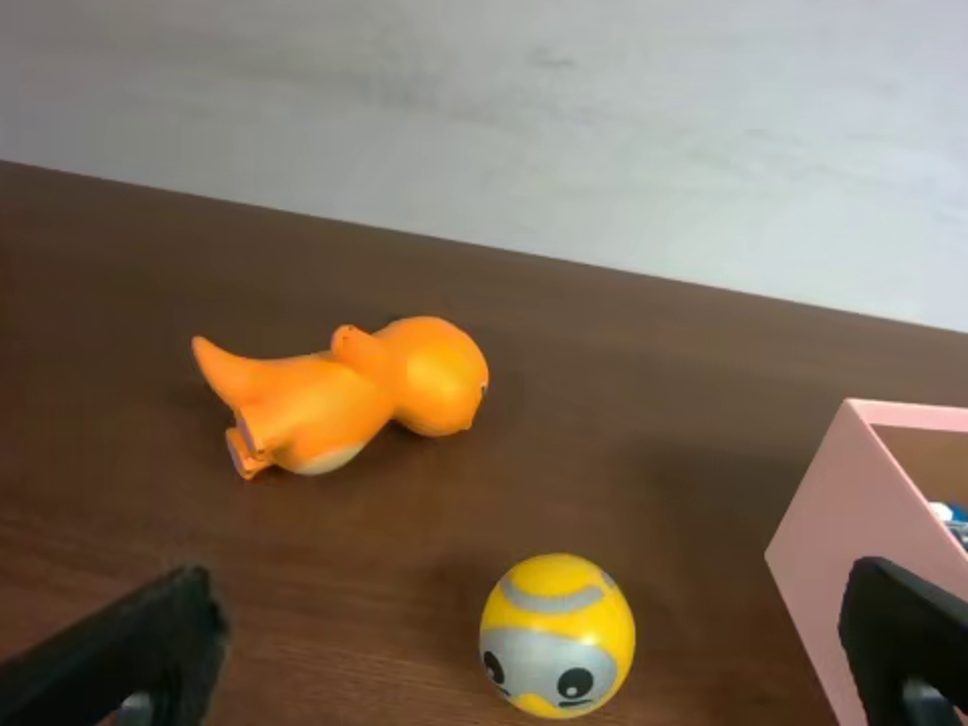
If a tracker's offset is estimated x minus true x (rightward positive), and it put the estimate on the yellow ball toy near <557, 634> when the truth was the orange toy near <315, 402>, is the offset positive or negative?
positive

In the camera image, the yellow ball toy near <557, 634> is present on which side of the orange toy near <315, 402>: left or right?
right

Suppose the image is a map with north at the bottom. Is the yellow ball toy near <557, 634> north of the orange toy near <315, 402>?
yes

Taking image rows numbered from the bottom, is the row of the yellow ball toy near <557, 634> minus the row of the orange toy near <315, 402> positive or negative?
negative

